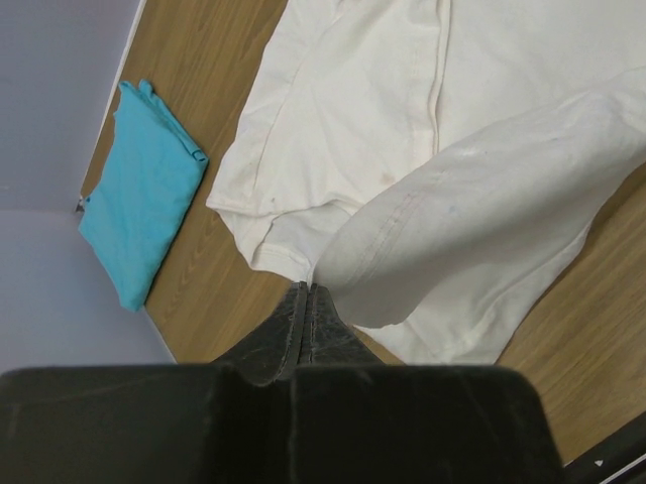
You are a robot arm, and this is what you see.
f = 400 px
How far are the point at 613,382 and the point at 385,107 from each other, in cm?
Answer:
25.2
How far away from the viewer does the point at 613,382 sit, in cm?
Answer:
24.3
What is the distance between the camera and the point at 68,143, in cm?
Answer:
63.1
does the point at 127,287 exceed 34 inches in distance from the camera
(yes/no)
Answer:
No.
